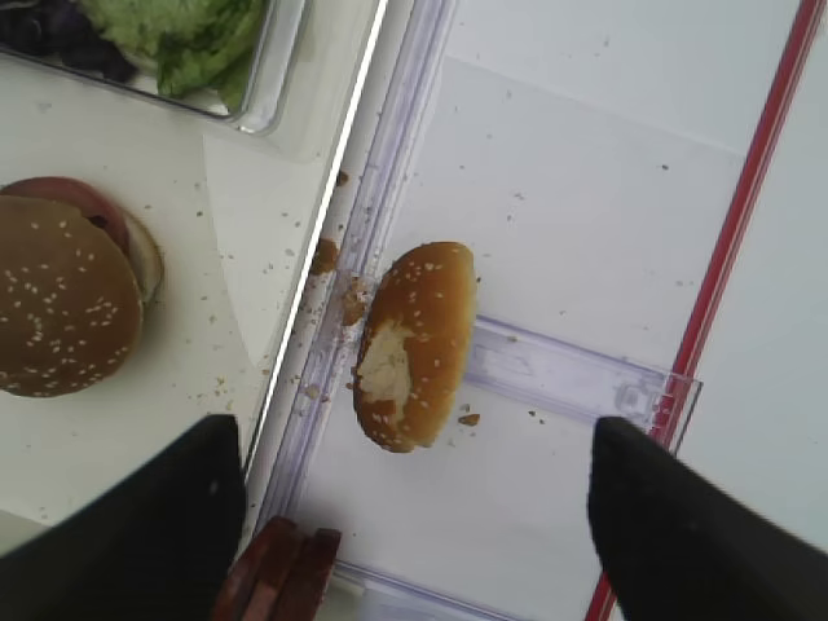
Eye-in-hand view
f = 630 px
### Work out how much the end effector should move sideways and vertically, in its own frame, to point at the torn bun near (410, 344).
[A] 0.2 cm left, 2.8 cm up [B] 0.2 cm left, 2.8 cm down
B

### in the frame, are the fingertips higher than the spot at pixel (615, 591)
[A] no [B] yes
B

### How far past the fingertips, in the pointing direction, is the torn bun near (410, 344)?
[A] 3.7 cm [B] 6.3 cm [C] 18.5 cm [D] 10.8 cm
D

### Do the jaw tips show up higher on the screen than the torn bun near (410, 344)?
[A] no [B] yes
A

